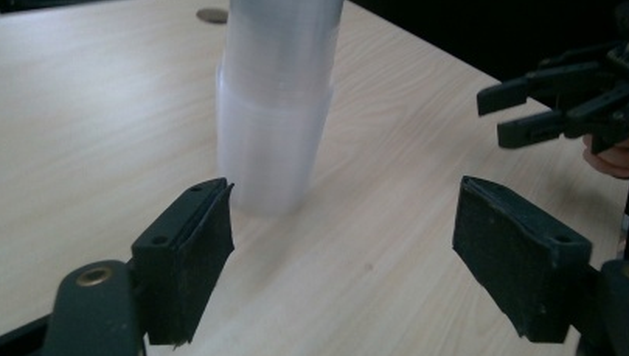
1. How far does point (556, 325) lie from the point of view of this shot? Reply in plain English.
Point (556, 325) appears at a camera distance of 7.0 cm.
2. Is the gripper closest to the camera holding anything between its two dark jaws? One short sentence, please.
No, its jaws are open with nothing gripped between them.
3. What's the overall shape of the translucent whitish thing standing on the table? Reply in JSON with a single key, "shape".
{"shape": "cylindrical"}
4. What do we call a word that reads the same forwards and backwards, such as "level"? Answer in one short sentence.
A word like that is called a palindrome.
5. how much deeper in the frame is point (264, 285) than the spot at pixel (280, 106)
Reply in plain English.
In this image, point (264, 285) is behind the spot at pixel (280, 106) by roughly 3.2 cm.
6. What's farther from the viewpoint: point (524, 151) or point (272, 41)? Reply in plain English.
Out of point (524, 151) and point (272, 41), the one further from the camera is point (524, 151).
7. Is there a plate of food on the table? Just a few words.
No, no food here.
